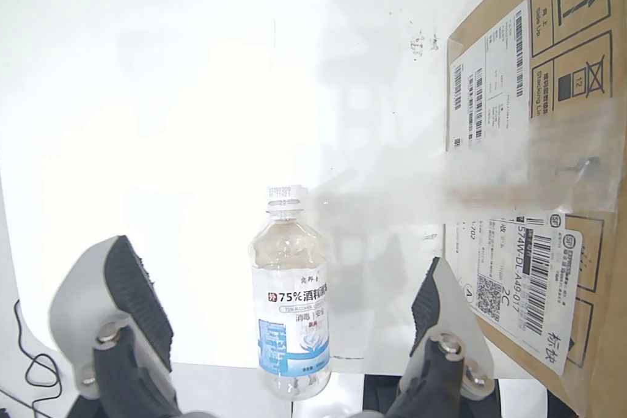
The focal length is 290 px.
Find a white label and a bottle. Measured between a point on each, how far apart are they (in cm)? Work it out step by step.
White label: pixel (291, 313), depth ≈ 21.6 cm
Bottle: pixel (288, 253), depth ≈ 21.4 cm
Gap across the image ≈ 4.5 cm
Depth gap = 21.6 − 21.4 = 0.2 cm
Distance = √(gap across the image² + depth gap²) = √(4.5² + 0.2²) = 4.5 cm
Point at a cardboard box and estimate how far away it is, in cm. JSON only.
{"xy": [582, 51], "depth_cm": 11.9}
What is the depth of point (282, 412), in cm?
100.9
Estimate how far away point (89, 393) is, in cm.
7.9
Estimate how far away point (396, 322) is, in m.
0.294
